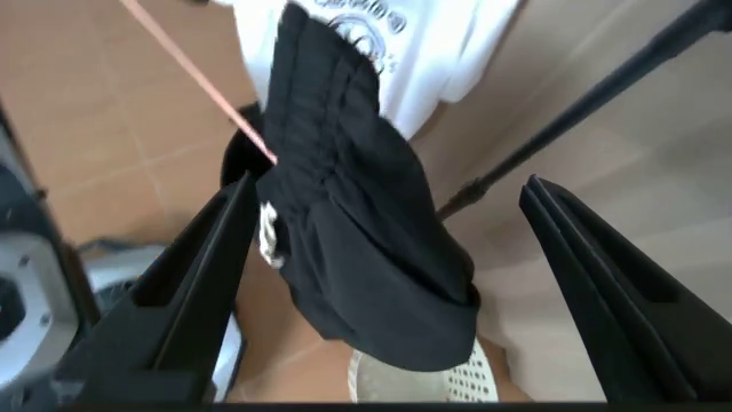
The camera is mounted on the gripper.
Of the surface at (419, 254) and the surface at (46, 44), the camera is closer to the surface at (419, 254).
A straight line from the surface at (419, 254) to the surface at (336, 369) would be 114.2 cm long.
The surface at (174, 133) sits 137.4 cm from the camera.
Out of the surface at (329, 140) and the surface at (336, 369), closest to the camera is the surface at (329, 140).
